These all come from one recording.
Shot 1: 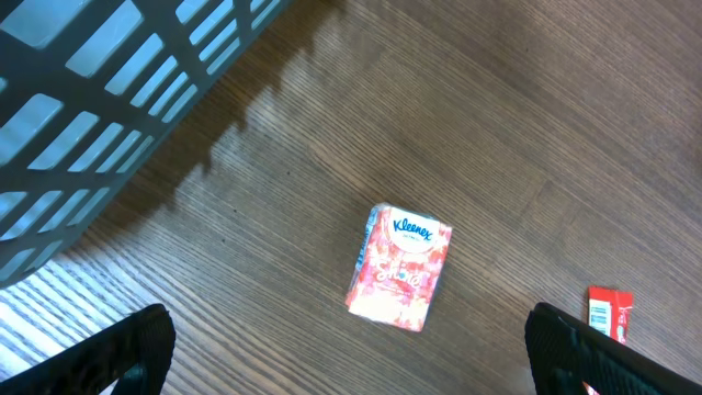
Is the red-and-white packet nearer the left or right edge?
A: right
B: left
A: right
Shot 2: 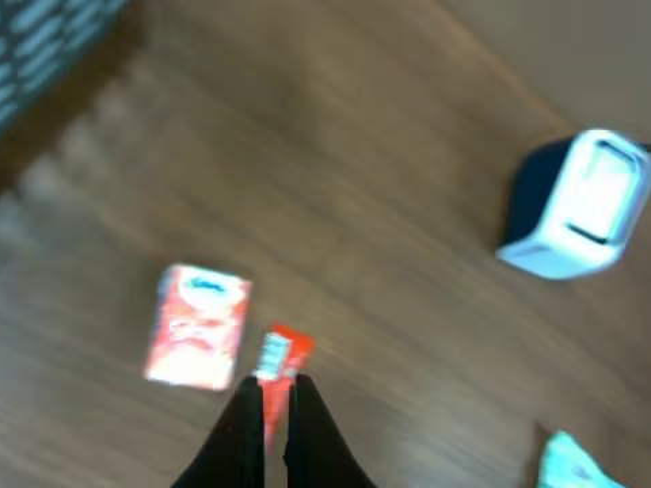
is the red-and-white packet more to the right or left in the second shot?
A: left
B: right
A: left
